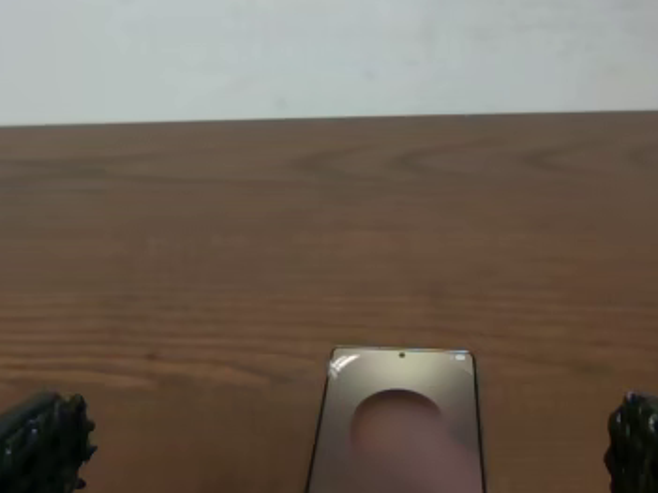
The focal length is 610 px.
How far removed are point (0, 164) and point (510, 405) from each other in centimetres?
47.0

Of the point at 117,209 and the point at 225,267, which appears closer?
the point at 225,267

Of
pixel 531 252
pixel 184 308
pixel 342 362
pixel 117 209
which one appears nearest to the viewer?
pixel 342 362

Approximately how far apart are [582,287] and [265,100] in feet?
1.200

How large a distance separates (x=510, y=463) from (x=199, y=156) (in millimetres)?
368

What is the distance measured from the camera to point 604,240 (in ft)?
1.336

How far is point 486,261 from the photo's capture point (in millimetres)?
396

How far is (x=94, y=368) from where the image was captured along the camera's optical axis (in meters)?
0.336

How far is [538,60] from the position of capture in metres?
0.580

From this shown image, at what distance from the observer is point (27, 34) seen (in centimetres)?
57.4

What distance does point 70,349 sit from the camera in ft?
1.139

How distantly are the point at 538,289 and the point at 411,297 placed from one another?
7.8 cm

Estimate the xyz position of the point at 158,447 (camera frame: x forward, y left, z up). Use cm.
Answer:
(29.2, 8.0, -9.3)

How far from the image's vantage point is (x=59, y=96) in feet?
1.999

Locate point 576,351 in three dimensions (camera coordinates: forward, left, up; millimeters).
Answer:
(327, -134, -57)

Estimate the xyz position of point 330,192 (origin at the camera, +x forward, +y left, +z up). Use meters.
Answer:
(0.476, -0.002, 0.043)

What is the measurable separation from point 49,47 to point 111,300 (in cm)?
32.9

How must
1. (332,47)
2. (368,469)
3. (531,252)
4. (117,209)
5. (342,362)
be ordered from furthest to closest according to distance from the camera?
(332,47) > (117,209) > (531,252) > (342,362) > (368,469)

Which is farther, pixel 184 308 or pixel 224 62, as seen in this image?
pixel 224 62

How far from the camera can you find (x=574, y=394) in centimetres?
30.4

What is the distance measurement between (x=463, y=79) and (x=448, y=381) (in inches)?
14.56

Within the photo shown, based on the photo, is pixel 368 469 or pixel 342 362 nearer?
pixel 368 469

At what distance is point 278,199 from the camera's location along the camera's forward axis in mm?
468
